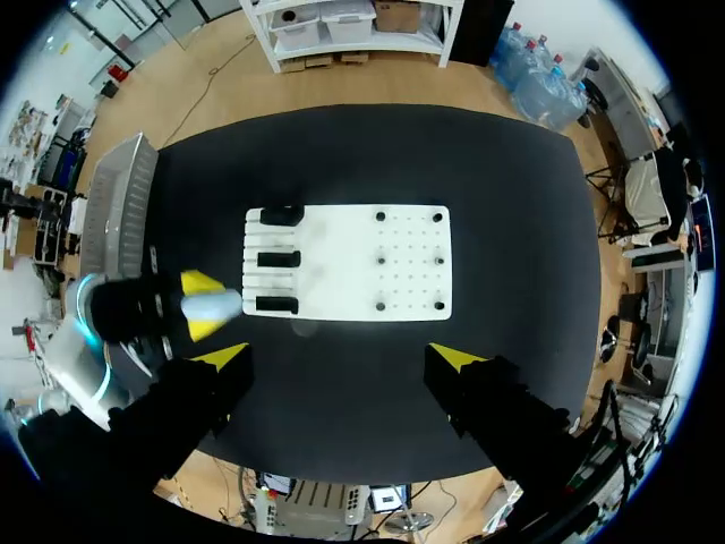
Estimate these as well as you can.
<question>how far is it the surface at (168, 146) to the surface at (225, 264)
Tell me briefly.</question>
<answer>Straight-line distance, the surface at (168, 146) to the surface at (225, 264): 33.9cm.</answer>
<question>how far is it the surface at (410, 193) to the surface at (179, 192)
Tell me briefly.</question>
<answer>Straight-line distance, the surface at (410, 193) to the surface at (179, 192): 41.0cm.</answer>
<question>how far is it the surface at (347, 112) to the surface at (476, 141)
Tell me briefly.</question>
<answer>Straight-line distance, the surface at (347, 112) to the surface at (476, 141): 22.2cm.</answer>
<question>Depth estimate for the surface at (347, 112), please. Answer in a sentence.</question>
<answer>The distance between the lens and the surface at (347, 112) is 34.2cm.</answer>
